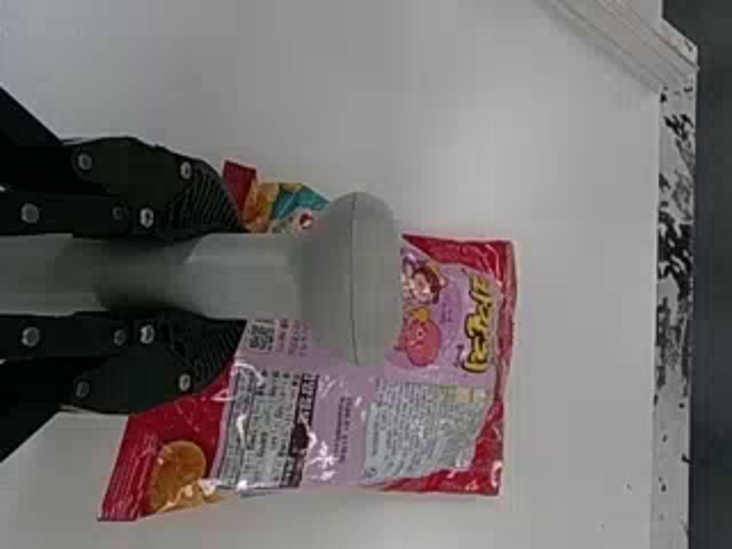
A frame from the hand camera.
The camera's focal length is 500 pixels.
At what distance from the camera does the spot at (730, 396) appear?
184.0 centimeters or so.
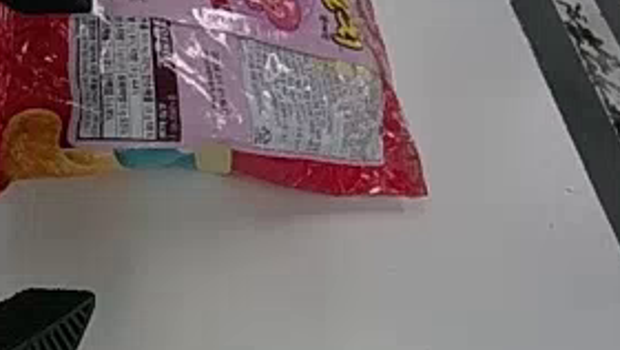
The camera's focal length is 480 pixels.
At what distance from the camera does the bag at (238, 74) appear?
21.8 centimeters or so.
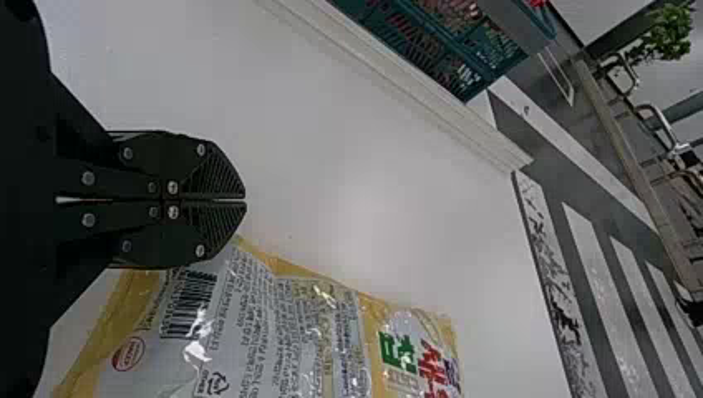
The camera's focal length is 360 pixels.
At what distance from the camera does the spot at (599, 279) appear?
283.3 centimeters or so.
